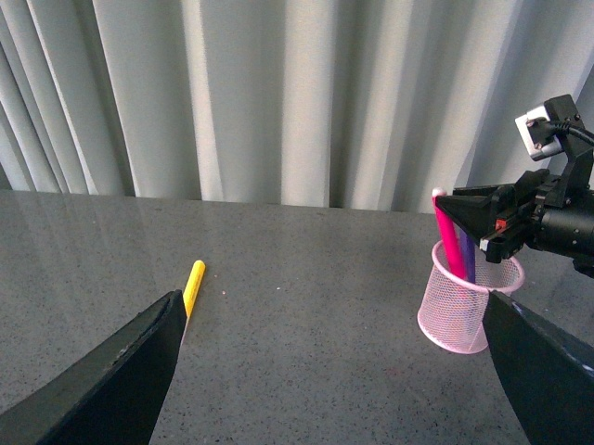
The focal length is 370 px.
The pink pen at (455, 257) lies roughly 313 millimeters from the fingertips.
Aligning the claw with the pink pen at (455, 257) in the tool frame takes 152 millimeters to the right and 144 millimeters down.
